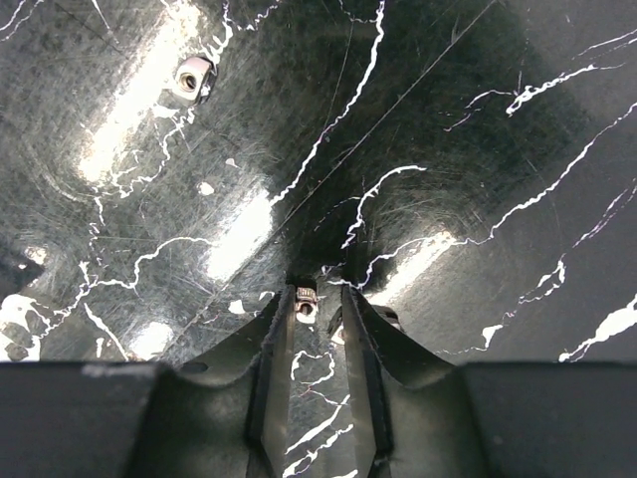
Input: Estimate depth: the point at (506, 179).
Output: Close to 132 mm.
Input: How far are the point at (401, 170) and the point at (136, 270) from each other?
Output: approx 106 mm
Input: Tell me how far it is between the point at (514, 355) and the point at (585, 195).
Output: 70 mm or so.
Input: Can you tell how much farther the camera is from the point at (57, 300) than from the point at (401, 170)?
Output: The point at (57, 300) is 25 mm farther back.
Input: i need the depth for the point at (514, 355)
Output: Estimated at 161 mm.
